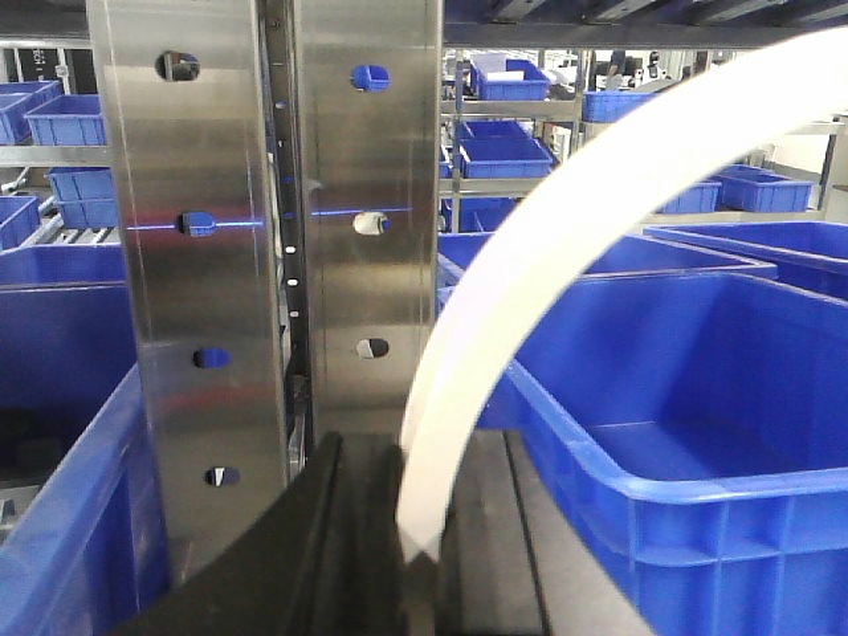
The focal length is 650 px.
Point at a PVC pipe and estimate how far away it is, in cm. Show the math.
Location: (490, 306)
Opposite edges: (406, 459), (789, 39)
Apparent size = sqrt((789 - 406)^2 + (459 - 39)^2) = 568 px
True size: about 7.7 cm
Distance from the camera = focal length * true size / apparent size = 650 * 7.7 / 568 = 8.8 cm
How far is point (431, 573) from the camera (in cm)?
9.1
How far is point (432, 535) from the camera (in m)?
0.093
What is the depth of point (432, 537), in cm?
9.3
